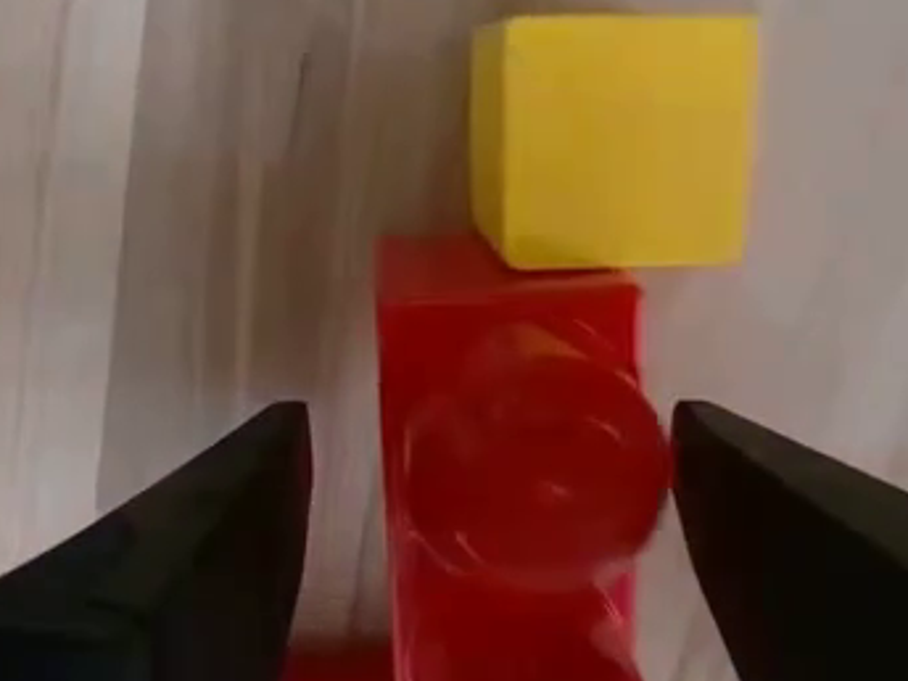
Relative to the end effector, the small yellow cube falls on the right.
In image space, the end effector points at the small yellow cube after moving up.
